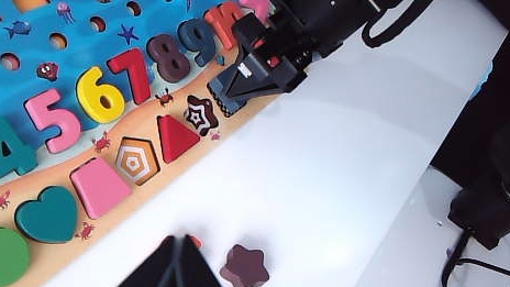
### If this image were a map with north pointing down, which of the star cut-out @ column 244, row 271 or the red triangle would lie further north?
the star cut-out

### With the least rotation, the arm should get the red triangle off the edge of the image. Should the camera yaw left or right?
right

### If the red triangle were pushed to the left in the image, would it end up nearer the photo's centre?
no

